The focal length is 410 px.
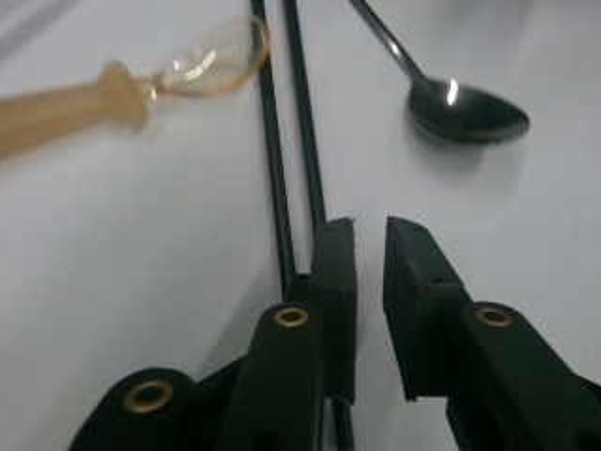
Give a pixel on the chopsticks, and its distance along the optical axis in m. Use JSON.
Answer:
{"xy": [273, 141], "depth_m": 0.147}

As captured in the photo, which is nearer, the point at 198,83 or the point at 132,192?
the point at 132,192

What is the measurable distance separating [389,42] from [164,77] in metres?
0.095

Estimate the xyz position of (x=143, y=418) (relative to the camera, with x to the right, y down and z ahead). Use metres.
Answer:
(-0.020, 0.025, 0.053)

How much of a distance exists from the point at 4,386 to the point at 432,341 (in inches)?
4.23

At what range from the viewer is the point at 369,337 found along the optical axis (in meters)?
0.118

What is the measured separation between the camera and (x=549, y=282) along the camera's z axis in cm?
13.1

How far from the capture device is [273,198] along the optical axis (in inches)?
5.44

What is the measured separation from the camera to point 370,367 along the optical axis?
116 mm

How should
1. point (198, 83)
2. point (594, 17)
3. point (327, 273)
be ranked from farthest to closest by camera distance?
1. point (594, 17)
2. point (198, 83)
3. point (327, 273)

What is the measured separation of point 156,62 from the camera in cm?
16.1

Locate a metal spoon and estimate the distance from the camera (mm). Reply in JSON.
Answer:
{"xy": [468, 111], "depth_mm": 145}

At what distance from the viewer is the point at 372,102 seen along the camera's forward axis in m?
0.160

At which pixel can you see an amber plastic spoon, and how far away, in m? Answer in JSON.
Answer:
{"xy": [46, 108], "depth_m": 0.134}

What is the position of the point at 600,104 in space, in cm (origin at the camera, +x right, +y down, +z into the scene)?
(13.3, -5.4, 17.0)

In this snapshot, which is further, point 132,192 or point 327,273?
point 132,192

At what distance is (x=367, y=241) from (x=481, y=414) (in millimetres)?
77

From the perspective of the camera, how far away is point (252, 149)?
0.146 meters

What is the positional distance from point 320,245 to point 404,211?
0.058 meters

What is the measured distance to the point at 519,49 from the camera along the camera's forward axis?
0.594 feet
